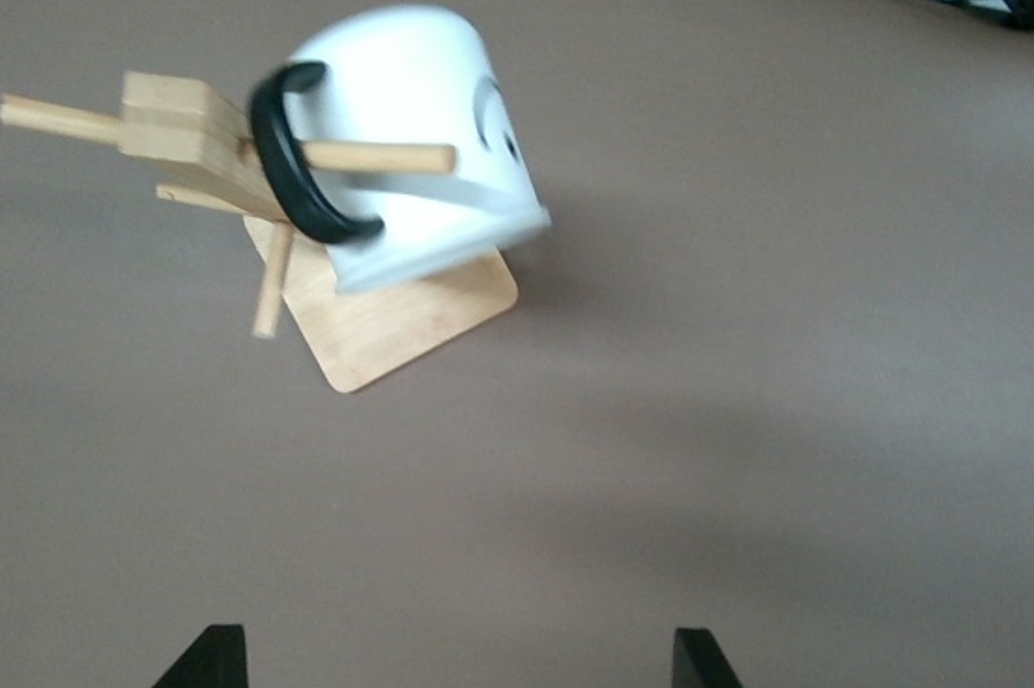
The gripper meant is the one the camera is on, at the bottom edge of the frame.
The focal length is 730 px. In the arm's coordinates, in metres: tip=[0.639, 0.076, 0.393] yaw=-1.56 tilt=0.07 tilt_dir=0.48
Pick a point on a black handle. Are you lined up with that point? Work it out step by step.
Black handle: at (305, 206)
Spot straight below the gripper: (509, 459)
Error right in the image ≈ -0.055 m
Error up in the image ≈ 0.123 m
Image right, in the arm's axes = (cos(yaw), sin(yaw)) = (cos(-1.56), sin(-1.56)) = (0.011, -1.000)
Image up, in the arm's axes = (-sin(yaw), cos(yaw)) = (1.000, 0.011)
Move = error right × image right + error up × image up = -0.055 × (0.011, -1.000) + 0.123 × (1.000, 0.011) = (0.122, 0.056) m
New position = tip + move = (0.639, 0.076) + (0.122, 0.056) = (0.761, 0.132) m
Length of the move = √(0.122² + 0.056²) = 0.134 m
Lined up (within 0.02 m)? 0.134 ≥ 0.02, so no
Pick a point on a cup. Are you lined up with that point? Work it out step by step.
Cup: at (393, 75)
Spot straight below the gripper: (509, 459)
Error right in the image ≈ -0.027 m
Error up in the image ≈ 0.169 m
Image right, in the arm's axes = (cos(yaw), sin(yaw)) = (cos(-1.56), sin(-1.56)) = (0.011, -1.000)
Image up, in the arm's axes = (-sin(yaw), cos(yaw)) = (1.000, 0.011)
Move = error right × image right + error up × image up = -0.027 × (0.011, -1.000) + 0.169 × (1.000, 0.011) = (0.169, 0.029) m
New position = tip + move = (0.639, 0.076) + (0.169, 0.029) = (0.808, 0.105) m
Length of the move = √(0.169² + 0.029²) = 0.171 m
Lined up (within 0.02 m)? 0.171 ≥ 0.02, so no
